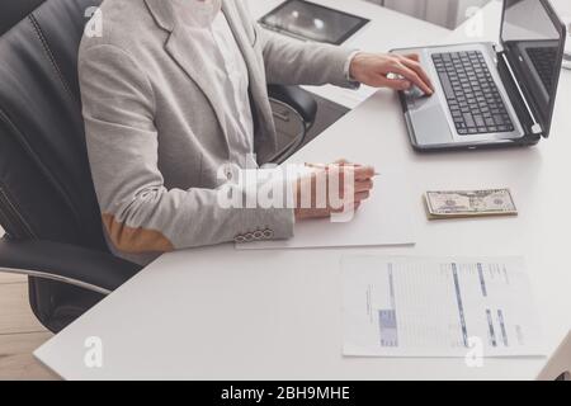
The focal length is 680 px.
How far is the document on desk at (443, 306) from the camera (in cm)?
99.9
